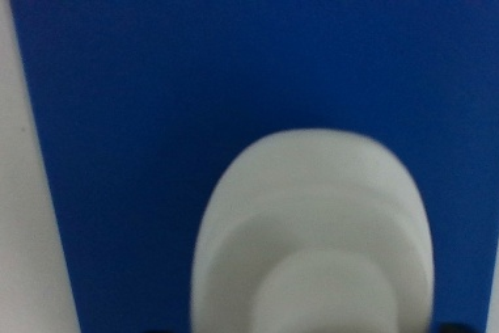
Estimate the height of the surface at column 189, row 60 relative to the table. 0.0 inches
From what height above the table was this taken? 4.9 inches
